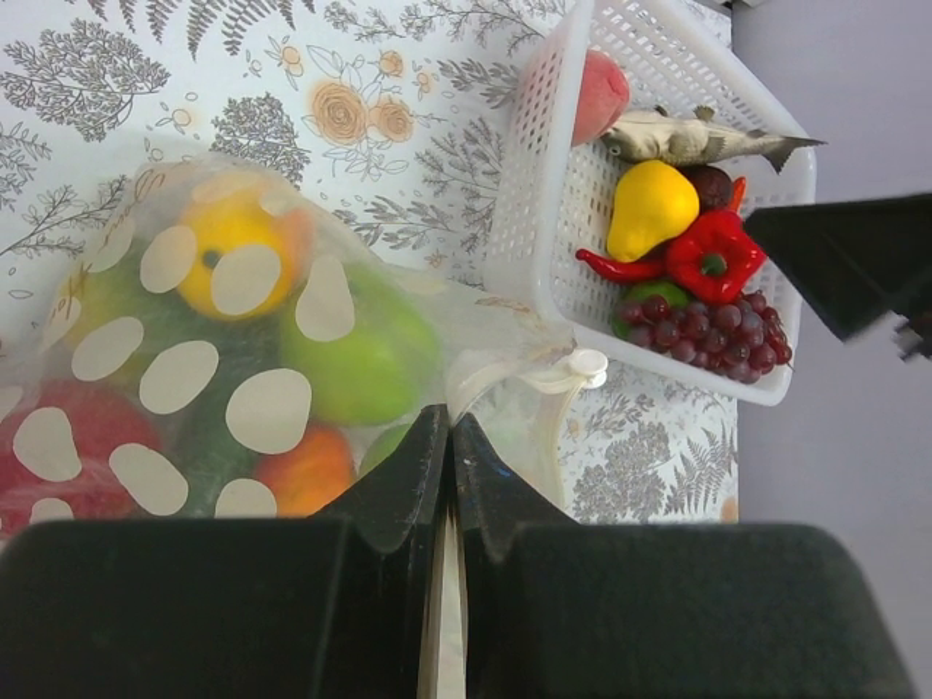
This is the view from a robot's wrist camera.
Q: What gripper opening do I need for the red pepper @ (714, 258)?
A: The width of the red pepper @ (714, 258) is 0.064 m.
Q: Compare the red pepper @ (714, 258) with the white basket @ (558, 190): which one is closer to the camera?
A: Between the white basket @ (558, 190) and the red pepper @ (714, 258), the nearer to the camera turns out to be the white basket.
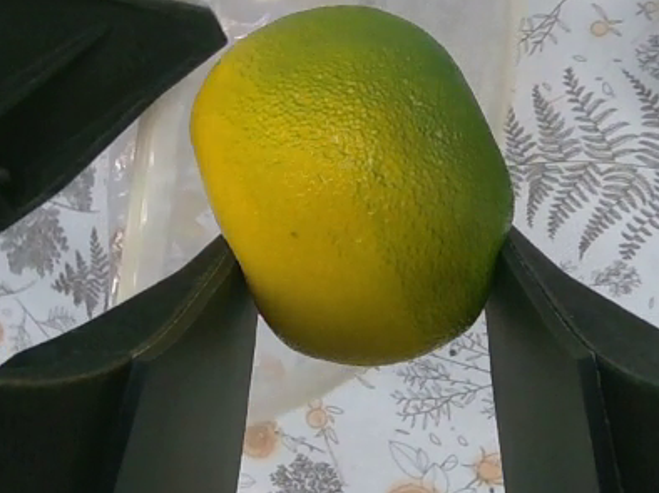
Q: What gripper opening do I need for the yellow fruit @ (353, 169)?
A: The width of the yellow fruit @ (353, 169) is 0.051 m.
